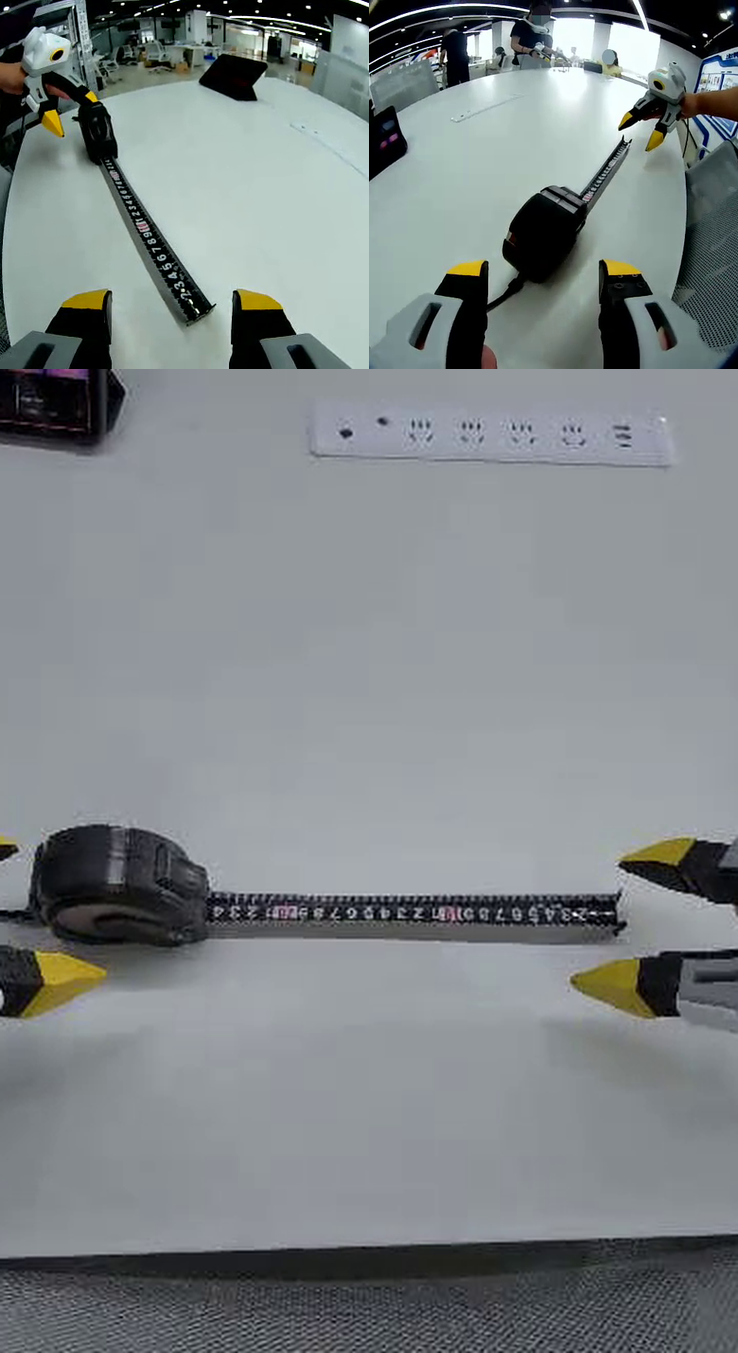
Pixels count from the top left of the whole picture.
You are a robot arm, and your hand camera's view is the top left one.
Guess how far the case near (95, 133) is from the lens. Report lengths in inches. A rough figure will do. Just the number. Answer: 10
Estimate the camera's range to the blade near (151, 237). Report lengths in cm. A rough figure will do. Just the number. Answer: 18
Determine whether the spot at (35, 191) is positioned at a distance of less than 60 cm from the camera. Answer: Yes.
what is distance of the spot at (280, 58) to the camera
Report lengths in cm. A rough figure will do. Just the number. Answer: 445
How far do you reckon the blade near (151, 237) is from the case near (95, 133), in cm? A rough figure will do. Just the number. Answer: 18
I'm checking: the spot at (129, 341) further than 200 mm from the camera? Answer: No.
